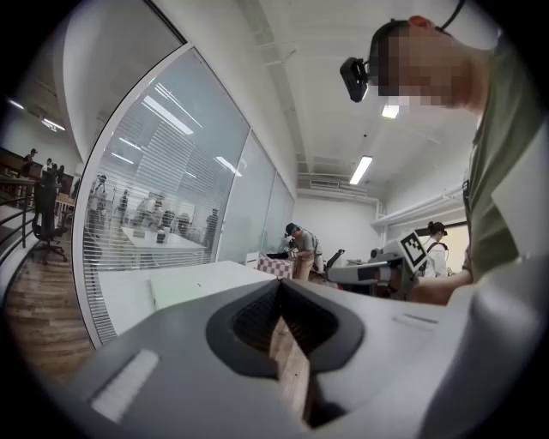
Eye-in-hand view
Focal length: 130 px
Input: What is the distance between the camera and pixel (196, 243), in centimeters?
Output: 98.3 centimeters
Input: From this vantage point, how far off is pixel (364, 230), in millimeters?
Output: 4024 millimeters
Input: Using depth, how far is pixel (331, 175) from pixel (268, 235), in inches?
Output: 112.8 inches
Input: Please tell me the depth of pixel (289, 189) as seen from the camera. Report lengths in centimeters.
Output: 354.6 centimeters
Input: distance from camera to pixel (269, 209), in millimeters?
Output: 2451 millimeters
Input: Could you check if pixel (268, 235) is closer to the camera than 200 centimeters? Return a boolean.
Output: false
